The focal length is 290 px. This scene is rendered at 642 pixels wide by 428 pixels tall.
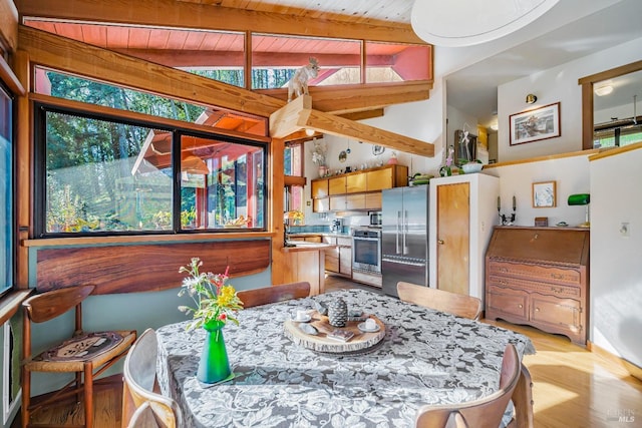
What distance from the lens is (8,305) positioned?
1.57 m

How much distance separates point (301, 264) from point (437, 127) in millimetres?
3052

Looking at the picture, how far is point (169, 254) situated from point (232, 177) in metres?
0.93

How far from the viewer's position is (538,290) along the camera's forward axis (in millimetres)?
3197

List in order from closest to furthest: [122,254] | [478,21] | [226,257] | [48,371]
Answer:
[478,21] < [48,371] < [122,254] < [226,257]

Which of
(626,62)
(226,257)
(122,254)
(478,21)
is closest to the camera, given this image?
(478,21)

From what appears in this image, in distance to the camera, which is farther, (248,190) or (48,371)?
(248,190)

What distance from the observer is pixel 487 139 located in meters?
6.48

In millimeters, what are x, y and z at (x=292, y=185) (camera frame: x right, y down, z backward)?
(-661, -650, -6773)

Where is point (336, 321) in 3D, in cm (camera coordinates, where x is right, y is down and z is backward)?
(7, 47, -128)

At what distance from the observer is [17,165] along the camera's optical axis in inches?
71.6

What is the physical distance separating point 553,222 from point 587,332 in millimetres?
1299

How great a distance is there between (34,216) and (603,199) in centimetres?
453

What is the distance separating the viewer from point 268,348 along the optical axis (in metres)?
1.14

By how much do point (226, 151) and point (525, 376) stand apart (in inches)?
107

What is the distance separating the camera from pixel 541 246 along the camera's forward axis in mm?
3293

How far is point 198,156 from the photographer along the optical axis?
8.74 feet

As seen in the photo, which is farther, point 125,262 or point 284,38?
point 284,38

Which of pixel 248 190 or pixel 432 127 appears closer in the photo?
pixel 248 190

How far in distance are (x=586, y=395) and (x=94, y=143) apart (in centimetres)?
397

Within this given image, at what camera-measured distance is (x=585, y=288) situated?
288 centimetres

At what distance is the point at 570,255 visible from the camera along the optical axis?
9.95 ft

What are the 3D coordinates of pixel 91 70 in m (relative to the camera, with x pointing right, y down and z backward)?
(-1.64, -1.03, -2.09)
